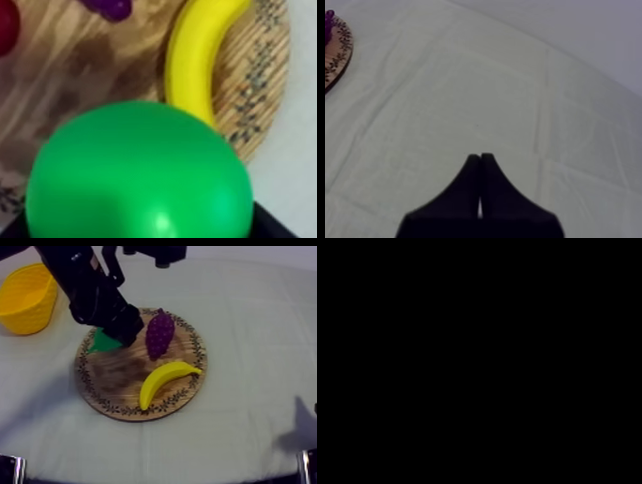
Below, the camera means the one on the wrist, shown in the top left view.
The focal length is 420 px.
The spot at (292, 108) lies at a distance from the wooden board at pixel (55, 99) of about one hundred ninety-nine millimetres.
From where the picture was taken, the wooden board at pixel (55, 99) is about three hundred twenty-two millimetres away.
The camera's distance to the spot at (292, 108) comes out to three hundred forty-five millimetres.
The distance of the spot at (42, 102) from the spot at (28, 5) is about seventy-nine millimetres.
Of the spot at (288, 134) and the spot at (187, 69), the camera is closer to the spot at (187, 69).
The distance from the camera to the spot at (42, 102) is three hundred twenty-one millimetres.
